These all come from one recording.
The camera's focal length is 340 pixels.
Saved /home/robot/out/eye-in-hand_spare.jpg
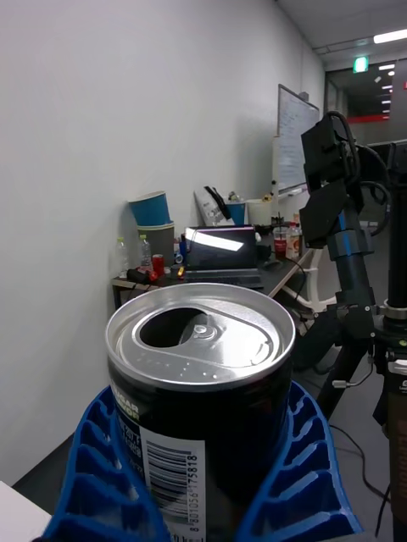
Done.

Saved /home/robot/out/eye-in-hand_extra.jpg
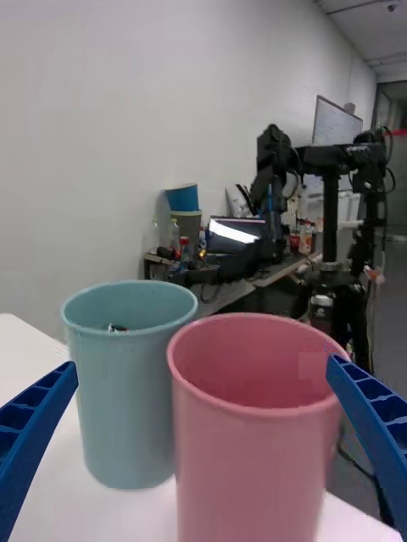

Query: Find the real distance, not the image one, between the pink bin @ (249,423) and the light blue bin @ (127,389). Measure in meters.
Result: About 0.17 m apart.
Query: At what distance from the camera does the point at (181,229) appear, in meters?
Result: The depth is 2.00 m.
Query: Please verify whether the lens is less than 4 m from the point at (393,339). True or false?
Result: true
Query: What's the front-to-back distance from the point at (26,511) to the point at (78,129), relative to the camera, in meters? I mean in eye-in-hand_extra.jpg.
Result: Roughly 1.12 m.
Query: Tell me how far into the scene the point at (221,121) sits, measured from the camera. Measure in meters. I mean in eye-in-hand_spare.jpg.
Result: That's 2.52 m.
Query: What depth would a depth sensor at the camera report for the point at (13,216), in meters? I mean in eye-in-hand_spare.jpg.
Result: About 1.20 m.
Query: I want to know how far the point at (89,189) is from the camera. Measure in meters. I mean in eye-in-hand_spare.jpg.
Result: I'd say 1.49 m.
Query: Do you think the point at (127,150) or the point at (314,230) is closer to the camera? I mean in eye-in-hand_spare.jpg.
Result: It looks like the point at (314,230) is nearer.
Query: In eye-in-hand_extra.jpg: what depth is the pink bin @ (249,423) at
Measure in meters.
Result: It's about 0.23 m away.
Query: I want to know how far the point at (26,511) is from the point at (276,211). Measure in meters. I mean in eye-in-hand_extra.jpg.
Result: That's roughly 0.57 m.
